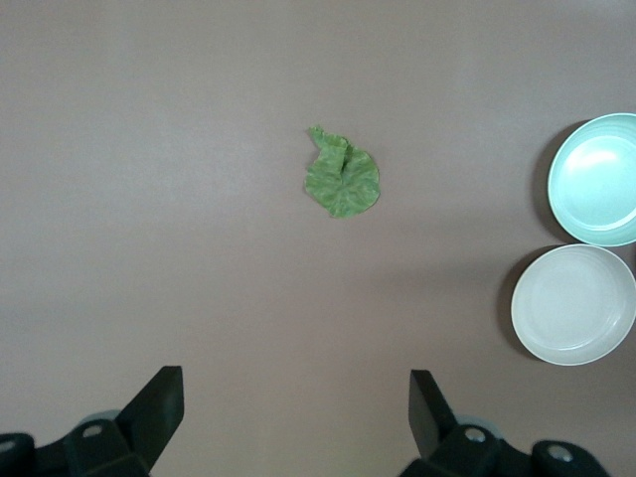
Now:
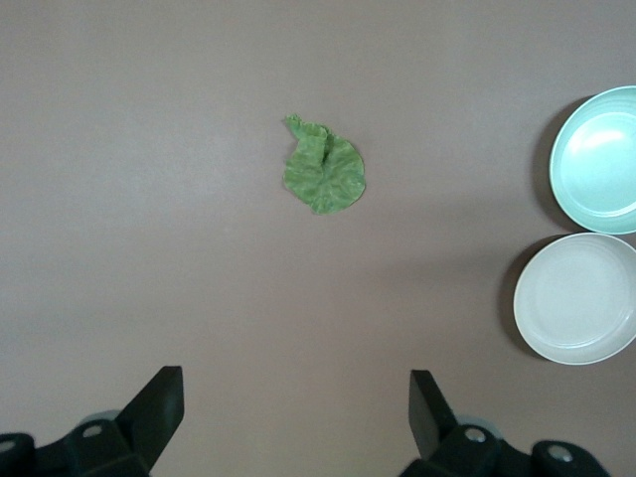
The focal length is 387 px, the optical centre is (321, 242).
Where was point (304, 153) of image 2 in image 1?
[325, 161]
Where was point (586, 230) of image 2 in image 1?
[579, 241]
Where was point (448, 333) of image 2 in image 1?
[450, 332]
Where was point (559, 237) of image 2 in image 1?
[555, 247]
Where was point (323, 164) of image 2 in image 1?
[342, 172]
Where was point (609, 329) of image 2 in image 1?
[598, 334]
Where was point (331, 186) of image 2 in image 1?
[348, 192]
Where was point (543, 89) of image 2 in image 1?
[544, 112]
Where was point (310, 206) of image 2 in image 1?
[328, 210]
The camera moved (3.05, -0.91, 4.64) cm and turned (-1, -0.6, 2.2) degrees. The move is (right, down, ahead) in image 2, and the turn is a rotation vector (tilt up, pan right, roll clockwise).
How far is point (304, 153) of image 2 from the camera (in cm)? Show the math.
Same point in image 1: (325, 161)
Lens distortion: small
With the camera's turn undone = (325, 161) rotated by (1, 0.6, -2.2) degrees = (326, 154)
Parallax in x = 326 - 304 = 22 px
Pixels from centre = 326 - 321 = 5 px
Depth = (focal length * move right - pixels from centre * move ahead) / parallax = (387 * 3.05 - 5 * 4.64) / 22 = (1180.35 - 23.2) / 22 = 1157.15 / 22 = 52.6 cm
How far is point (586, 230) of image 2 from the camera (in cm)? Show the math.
Same point in image 1: (579, 241)
Lens distortion: small
With the camera's turn undone = (579, 241) rotated by (1, 0.6, -2.2) degrees = (585, 224)
Parallax in y = 224 - 230 = -6 px, too small to triangulate
Estimated depth ≈ 55.8 cm
